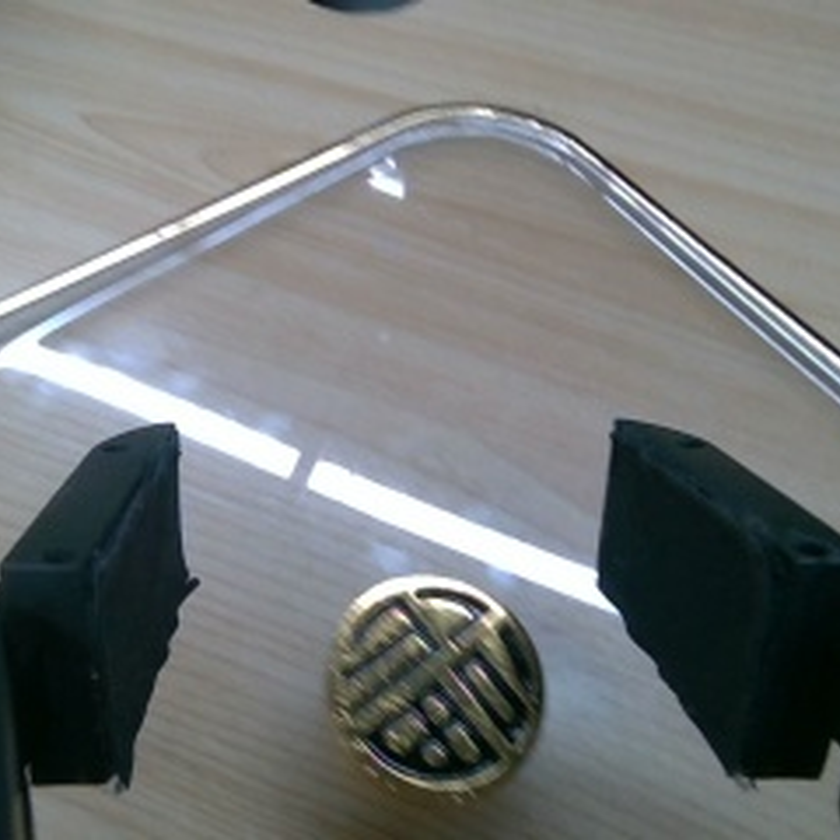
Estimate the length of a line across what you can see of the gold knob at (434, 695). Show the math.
Real size: about 3.2 cm
Endpoints: (412, 785), (463, 582)
Apparent size = sqrt((463 - 412)^2 + (785 - 582)^2) = 209 px
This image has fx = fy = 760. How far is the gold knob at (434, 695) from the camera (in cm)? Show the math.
Depth = focal length * real size / apparent size = 760 * 3.2 / 209 = 11.6 cm
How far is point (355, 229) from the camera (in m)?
0.199
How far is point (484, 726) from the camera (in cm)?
11.5
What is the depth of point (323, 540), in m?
0.156
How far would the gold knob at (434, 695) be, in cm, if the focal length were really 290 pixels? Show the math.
Depth = focal length * real size / apparent size = 290 * 3.2 / 209 = 4.4 cm
